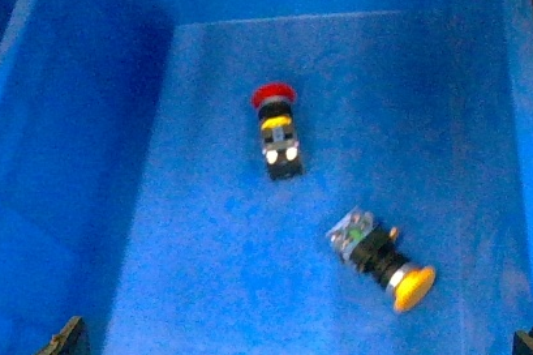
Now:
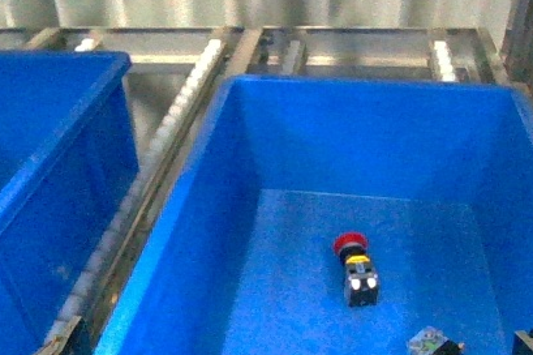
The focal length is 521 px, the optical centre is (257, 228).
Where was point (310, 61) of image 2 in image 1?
out of view
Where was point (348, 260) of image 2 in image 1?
[264, 124]
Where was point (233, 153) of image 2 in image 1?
out of view
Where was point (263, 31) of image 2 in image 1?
out of view
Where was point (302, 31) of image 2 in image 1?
out of view
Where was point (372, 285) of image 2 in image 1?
[291, 156]
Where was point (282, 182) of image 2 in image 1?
[197, 13]
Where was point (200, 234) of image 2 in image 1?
[59, 131]
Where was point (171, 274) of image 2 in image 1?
[1, 212]
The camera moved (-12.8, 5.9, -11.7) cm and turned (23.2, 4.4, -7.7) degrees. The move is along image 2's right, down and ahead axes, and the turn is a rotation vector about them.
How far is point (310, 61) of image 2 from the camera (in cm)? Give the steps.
Match in image 1: out of view, so can't triangulate
Depth by eye ≈ 108.6 cm
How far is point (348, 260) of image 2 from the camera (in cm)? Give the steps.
Match in image 1: (264, 124)
Lens distortion: small
Without the rotation = (264, 124) rotated by (-23.2, -4.4, 7.7) degrees = (223, 336)
Shift in x = 223 - 348 = -125 px
Pixels from centre = 223 - 257 = -34 px
Depth = (focal length * move right - pixels from centre * move ahead) / shift = (521 * (-12.8) - (-34) * (-11.7)) / (-125) = (-6668.8 - 397.8) / (-125) = -7066.6 / (-125) = 56.5 cm
